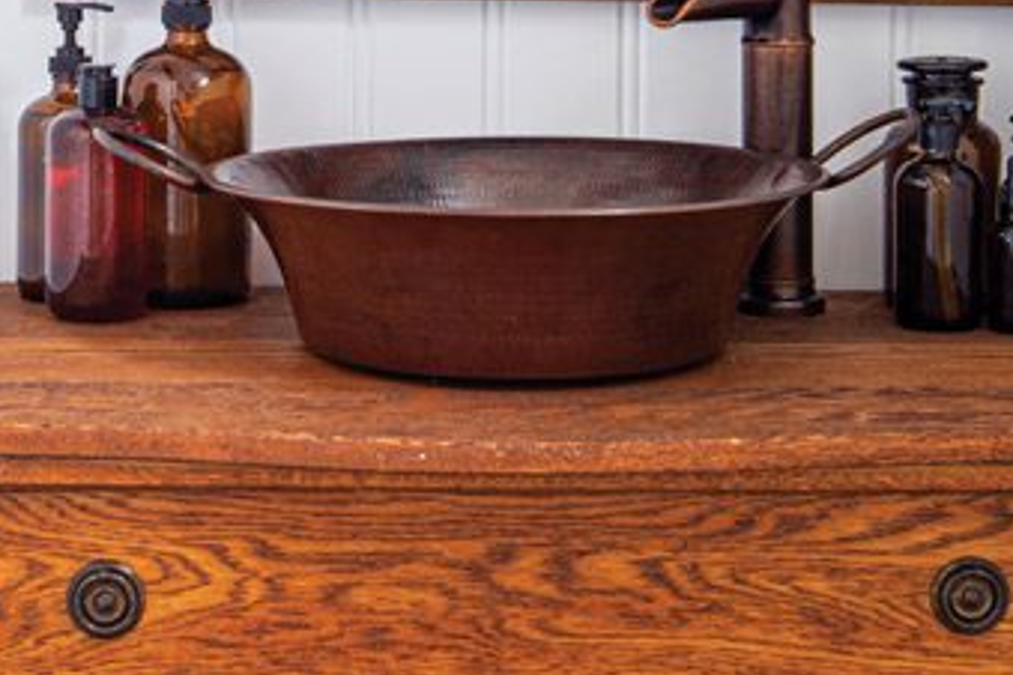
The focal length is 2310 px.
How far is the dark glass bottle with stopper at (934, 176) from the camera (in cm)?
177.9
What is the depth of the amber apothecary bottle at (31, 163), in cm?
179.6
